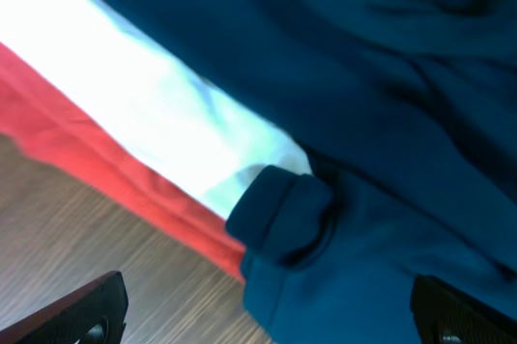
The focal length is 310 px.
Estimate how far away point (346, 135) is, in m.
0.18
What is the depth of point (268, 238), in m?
0.15
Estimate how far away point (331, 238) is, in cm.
15.7
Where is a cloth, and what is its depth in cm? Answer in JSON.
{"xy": [178, 124], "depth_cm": 17.0}
